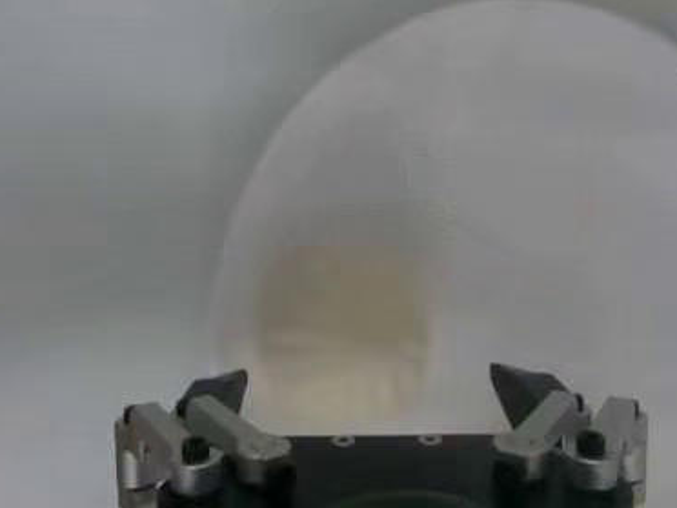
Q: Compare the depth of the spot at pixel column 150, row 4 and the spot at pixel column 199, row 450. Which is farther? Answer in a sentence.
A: I think the spot at pixel column 150, row 4.
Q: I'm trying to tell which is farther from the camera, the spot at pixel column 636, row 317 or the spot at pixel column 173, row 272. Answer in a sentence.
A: The more distant is the spot at pixel column 636, row 317.
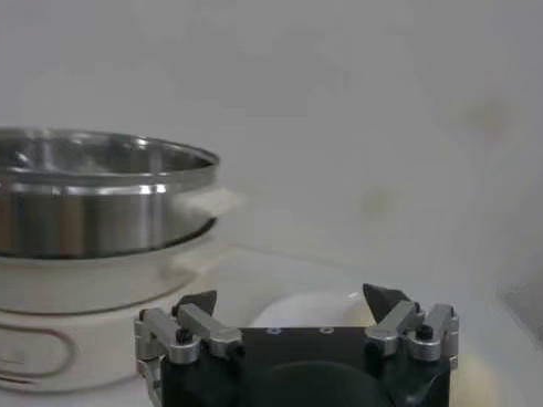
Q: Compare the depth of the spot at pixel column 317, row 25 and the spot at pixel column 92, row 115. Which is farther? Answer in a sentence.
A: I think the spot at pixel column 92, row 115.
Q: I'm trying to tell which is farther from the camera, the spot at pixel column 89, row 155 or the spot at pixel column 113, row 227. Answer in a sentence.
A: The more distant is the spot at pixel column 89, row 155.
